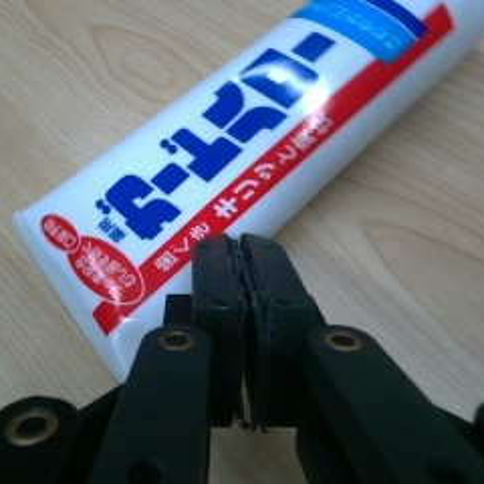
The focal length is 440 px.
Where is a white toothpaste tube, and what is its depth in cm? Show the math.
Pixel: (220, 168)
Edges: (207, 78), (316, 192)
Size in the image = √((316 - 207)² + (192 - 78)²) = 158 px
Physical size ≈ 4.3 cm
Distance from the camera = focal length · physical size / size in the image = 440 · 4.3 / 158 = 12.0 cm
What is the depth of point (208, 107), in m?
0.117
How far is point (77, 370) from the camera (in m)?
0.119
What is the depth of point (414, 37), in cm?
11.4
